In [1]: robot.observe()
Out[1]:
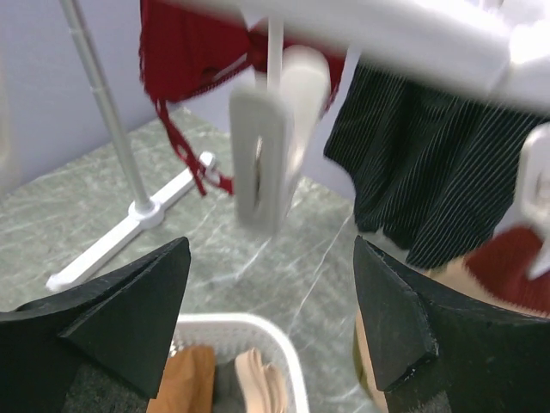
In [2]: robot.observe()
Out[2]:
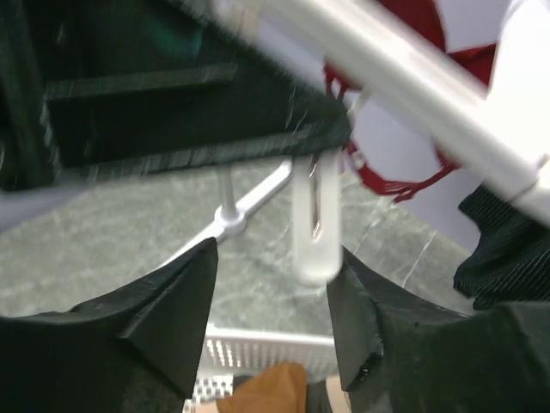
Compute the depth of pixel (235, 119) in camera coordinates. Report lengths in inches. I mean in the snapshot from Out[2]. It's 3.6 inches away.
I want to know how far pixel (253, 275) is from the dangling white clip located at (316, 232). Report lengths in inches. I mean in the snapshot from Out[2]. My estimate is 19.0 inches.
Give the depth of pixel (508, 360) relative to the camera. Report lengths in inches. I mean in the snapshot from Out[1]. 2.0 inches, roughly.
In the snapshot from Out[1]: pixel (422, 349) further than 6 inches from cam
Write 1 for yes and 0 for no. 0
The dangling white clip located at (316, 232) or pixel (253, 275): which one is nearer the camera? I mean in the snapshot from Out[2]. The dangling white clip located at (316, 232) sits closer.
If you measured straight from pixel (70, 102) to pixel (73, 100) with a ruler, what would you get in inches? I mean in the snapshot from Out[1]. I'd say 0.4 inches.
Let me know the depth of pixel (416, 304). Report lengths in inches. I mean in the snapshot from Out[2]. Close to 3.1 inches.
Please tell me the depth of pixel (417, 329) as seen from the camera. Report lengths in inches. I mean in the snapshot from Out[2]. About 1.9 inches.
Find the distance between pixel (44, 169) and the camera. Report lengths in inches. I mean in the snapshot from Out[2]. I'd estimate 3.6 inches.
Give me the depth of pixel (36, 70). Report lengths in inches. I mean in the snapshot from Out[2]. 3.4 inches or so.
